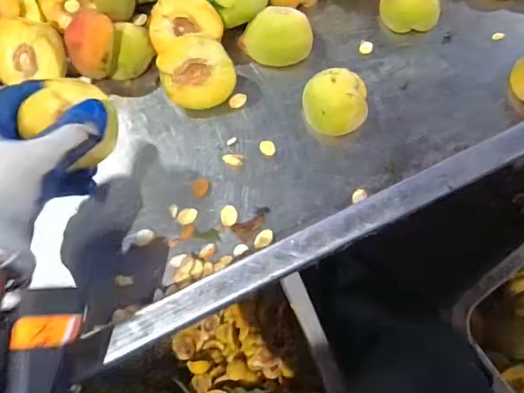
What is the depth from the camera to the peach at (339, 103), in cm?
38.9
